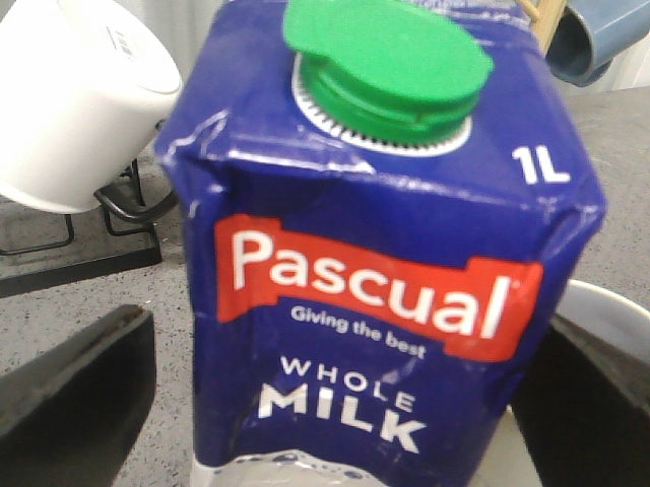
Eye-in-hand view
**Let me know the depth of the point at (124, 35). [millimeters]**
Approximately 258 millimeters.

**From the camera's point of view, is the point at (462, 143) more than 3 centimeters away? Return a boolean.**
True

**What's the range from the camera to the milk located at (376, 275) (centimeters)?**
Approximately 6.3 centimeters.

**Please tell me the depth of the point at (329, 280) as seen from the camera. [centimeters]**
Approximately 6.4 centimeters.

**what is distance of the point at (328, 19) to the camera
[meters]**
Approximately 0.064 meters.

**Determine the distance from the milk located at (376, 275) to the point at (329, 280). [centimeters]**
Approximately 0.6 centimeters.

